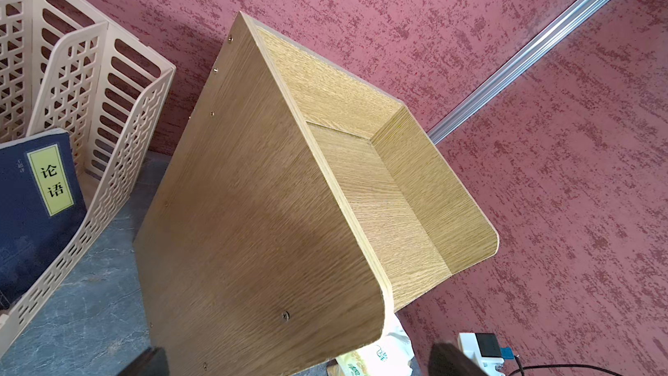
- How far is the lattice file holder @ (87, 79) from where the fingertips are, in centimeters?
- ~41.6 centimeters.
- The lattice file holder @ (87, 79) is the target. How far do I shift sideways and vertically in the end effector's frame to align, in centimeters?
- Left 26.7 centimeters, up 5.9 centimeters.
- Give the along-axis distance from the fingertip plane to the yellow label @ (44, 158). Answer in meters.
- ~0.244 meters.
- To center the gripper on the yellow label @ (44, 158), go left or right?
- Left.
